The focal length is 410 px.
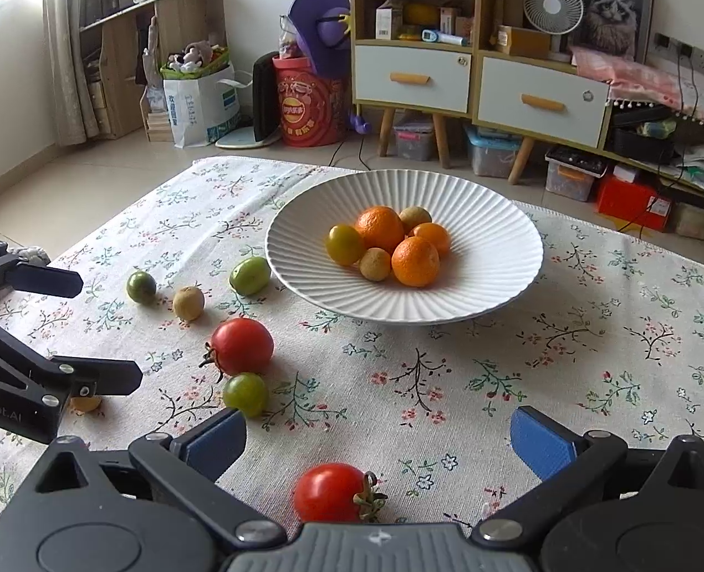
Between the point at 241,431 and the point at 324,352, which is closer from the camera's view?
the point at 241,431

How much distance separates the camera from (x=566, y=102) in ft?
3.05

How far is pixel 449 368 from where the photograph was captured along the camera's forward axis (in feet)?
0.84

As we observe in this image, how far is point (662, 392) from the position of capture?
220 millimetres

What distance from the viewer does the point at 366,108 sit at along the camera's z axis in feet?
4.28

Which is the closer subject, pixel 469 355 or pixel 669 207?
pixel 469 355

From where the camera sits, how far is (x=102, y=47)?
1.58 m

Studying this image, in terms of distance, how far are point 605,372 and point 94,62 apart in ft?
8.04

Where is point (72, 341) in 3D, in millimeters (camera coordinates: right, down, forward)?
(-238, 42, 291)

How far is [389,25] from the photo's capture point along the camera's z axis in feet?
3.44

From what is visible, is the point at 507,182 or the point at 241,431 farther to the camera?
the point at 507,182

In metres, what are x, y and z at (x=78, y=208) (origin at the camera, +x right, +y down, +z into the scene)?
(-1.026, -0.306, 1.286)

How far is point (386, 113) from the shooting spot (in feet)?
4.07

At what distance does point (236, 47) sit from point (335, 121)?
0.67 meters

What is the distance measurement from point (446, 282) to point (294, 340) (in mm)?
117

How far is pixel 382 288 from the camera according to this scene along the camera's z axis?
0.30 metres

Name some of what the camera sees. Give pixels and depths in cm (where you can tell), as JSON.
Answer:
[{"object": "small orange-brown fruit", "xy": [87, 402]}, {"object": "small red tomato", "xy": [335, 492], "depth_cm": 17.1}]

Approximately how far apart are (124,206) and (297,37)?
2.654 ft
